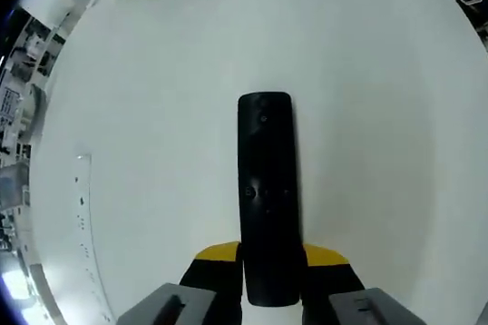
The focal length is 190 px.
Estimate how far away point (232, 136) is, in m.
0.15
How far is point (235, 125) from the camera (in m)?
0.15
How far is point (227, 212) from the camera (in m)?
0.14
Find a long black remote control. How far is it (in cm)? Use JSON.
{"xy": [274, 258], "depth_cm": 9.9}
